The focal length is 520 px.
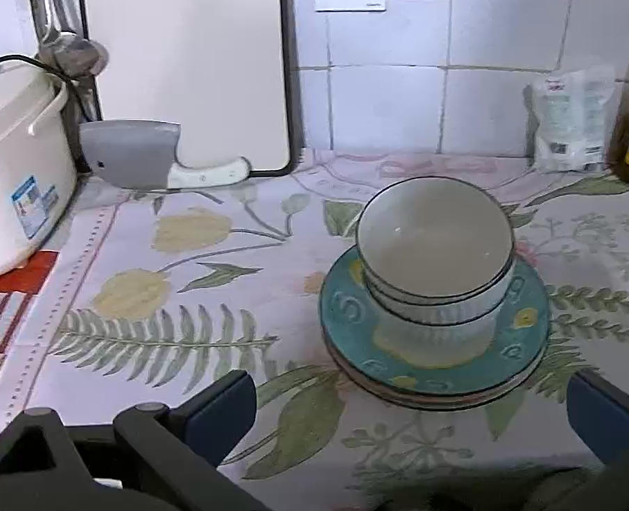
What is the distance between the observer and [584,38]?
0.554 m

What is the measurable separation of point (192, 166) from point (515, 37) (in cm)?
44.7

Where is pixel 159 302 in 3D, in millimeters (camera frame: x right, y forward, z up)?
(-162, 523, -48)

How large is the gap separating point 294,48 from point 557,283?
42.1 cm

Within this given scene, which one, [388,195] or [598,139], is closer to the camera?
[388,195]

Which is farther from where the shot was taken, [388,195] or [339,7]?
[339,7]

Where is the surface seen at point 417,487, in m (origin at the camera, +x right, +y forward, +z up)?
(0.075, 0.371, -0.181)

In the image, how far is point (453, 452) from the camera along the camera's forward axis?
0.373 m

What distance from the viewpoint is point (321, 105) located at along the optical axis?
66.9cm

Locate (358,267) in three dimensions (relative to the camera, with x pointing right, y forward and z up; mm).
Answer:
(40, 483, -11)

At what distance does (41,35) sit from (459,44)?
0.550 m

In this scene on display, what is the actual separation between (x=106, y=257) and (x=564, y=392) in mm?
506

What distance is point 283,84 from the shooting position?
0.606 m

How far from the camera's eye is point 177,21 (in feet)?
1.876

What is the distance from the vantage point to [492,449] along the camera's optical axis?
1.210 feet

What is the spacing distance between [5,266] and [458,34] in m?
0.621

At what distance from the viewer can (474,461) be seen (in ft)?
1.197

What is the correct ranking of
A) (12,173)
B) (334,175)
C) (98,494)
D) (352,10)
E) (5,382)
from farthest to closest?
(334,175) → (352,10) → (12,173) → (5,382) → (98,494)

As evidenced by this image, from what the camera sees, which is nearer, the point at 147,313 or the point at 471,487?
the point at 471,487

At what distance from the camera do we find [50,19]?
1.880ft

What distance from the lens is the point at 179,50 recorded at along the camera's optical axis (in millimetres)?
594

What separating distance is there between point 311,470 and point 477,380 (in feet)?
0.482

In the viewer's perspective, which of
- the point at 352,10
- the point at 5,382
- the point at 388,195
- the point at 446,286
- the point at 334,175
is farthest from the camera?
the point at 334,175
